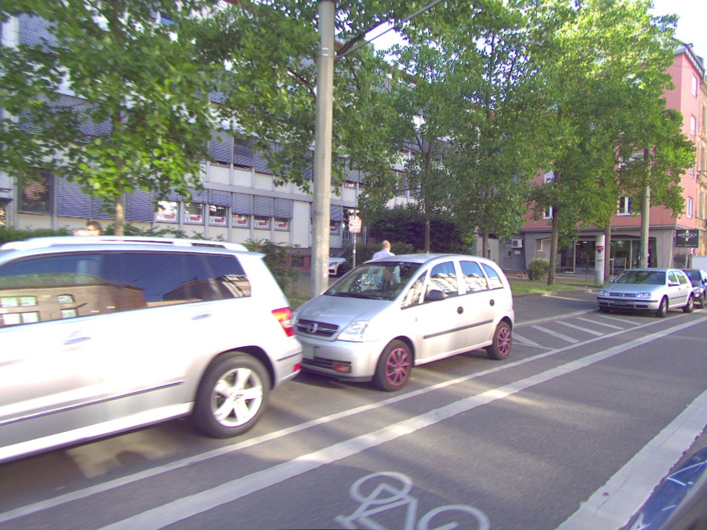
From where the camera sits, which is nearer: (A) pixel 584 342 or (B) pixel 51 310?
(B) pixel 51 310

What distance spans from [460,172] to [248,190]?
41.7ft

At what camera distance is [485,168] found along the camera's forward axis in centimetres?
1894

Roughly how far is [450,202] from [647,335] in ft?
36.5

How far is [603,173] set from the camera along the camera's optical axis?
23681 millimetres

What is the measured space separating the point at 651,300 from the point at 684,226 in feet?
77.7

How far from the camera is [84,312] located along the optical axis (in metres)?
2.90

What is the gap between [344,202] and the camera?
30.7 metres

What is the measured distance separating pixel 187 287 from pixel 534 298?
15.0 metres

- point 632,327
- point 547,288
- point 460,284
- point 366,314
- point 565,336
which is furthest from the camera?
point 547,288

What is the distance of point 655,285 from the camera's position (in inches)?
531

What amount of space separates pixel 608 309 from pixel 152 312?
49.2 ft

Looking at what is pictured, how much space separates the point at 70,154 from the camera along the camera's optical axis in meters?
9.00

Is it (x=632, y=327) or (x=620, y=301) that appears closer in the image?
(x=632, y=327)

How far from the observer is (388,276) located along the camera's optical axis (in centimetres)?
726

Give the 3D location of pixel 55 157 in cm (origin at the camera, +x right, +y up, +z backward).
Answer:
(-601, 210, -850)

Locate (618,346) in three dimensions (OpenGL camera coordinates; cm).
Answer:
(472, -139, -814)

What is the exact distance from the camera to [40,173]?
8.83 meters

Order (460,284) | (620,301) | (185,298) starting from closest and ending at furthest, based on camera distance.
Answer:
1. (185,298)
2. (460,284)
3. (620,301)

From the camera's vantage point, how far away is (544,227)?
3842 centimetres

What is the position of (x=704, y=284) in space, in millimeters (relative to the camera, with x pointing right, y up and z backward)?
(12444, -669, -16375)

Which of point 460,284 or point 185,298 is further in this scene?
point 460,284

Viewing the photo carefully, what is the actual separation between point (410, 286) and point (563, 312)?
9.44 meters
